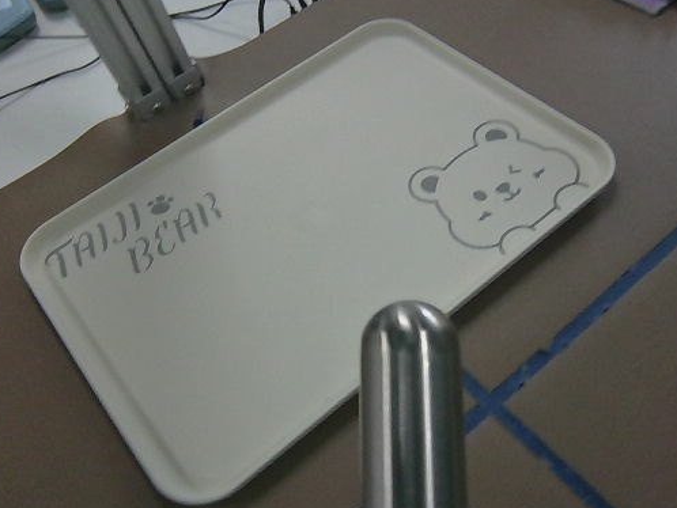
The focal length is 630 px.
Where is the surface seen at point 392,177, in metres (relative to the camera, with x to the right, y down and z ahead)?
(0.040, -0.057, 0.470)

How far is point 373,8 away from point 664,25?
0.255 metres

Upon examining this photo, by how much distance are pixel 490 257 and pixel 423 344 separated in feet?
0.978

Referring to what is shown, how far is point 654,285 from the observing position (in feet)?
1.275

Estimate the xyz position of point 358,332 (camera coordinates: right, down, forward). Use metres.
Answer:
(0.013, 0.050, 0.405)

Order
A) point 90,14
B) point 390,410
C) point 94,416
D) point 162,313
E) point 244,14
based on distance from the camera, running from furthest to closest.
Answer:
1. point 244,14
2. point 90,14
3. point 162,313
4. point 94,416
5. point 390,410

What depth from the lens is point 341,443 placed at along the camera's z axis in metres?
0.370

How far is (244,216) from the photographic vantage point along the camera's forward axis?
1.553 ft

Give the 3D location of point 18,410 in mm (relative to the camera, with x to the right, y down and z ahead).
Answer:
(-207, 102, 419)

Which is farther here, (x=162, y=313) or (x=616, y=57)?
(x=616, y=57)

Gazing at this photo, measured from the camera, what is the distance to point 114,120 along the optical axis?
0.560 meters

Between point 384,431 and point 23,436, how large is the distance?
14.10 inches

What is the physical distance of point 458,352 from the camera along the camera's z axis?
0.139m

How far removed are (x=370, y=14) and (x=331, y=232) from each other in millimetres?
250

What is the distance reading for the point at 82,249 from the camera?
1.584ft

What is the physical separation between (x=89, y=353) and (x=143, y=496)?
108mm

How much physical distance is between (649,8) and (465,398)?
0.385 metres

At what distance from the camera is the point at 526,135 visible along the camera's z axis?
471 mm

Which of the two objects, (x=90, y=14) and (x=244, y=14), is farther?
(x=244, y=14)

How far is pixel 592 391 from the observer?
360mm

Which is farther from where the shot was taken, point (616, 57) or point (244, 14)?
point (244, 14)

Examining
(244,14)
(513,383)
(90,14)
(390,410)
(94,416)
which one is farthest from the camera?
(244,14)

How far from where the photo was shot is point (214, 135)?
0.524 m
